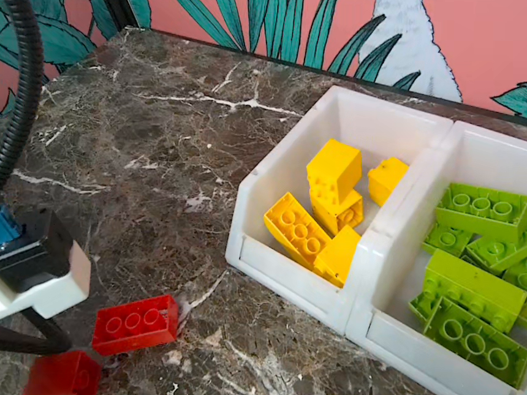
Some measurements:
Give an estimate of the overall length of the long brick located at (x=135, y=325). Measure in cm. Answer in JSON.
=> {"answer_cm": 7.2}
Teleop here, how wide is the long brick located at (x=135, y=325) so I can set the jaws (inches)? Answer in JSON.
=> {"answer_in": 1.5}
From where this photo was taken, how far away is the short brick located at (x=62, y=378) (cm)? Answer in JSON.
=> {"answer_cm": 30.8}
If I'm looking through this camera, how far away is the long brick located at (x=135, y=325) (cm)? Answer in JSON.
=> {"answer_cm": 33.5}
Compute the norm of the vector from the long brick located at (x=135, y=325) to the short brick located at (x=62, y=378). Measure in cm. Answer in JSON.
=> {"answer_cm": 6.0}
